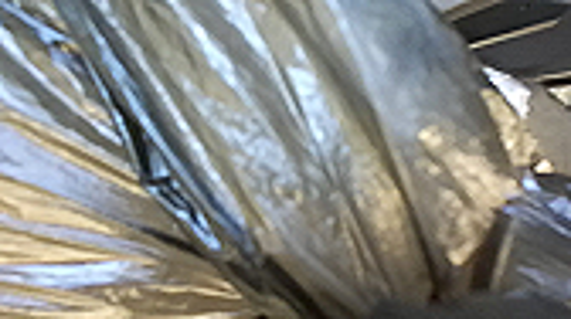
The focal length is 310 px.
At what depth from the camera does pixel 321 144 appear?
0.129 metres

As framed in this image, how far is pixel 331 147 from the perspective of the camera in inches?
5.11
